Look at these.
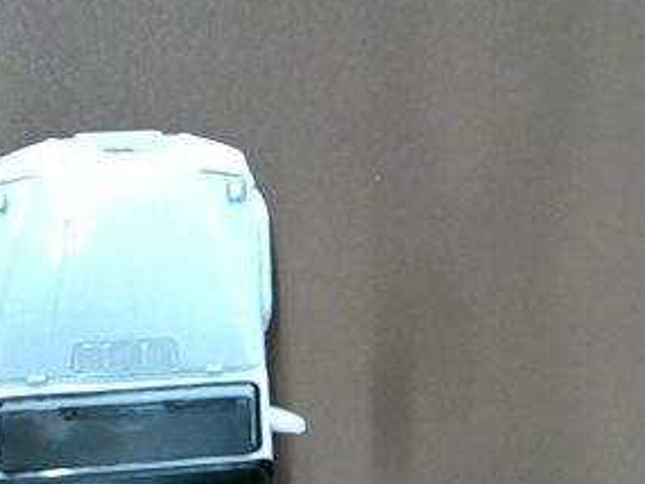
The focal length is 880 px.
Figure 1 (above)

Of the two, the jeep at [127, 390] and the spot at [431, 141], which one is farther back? the spot at [431, 141]
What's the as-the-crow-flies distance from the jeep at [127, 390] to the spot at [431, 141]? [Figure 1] ~8.1 centimetres
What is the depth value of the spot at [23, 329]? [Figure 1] ~13.8 centimetres
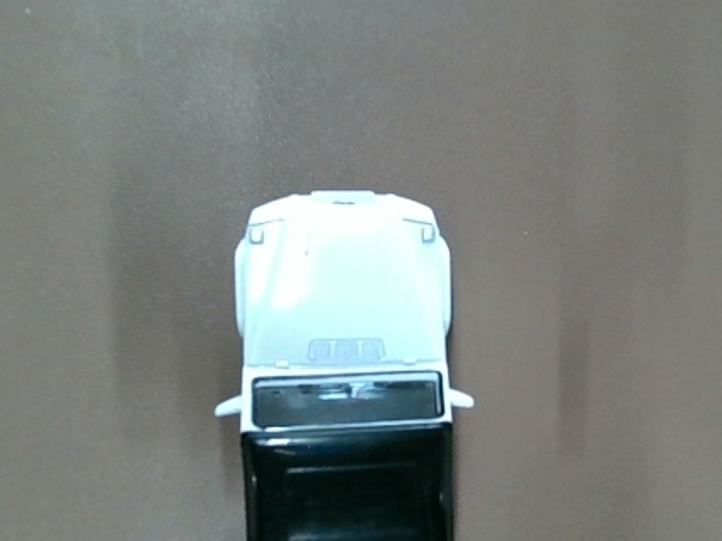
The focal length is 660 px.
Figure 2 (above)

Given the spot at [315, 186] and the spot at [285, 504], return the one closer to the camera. the spot at [285, 504]
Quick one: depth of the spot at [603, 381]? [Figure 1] ~19.0 centimetres
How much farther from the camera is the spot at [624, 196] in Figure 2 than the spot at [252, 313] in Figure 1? 3.4 centimetres
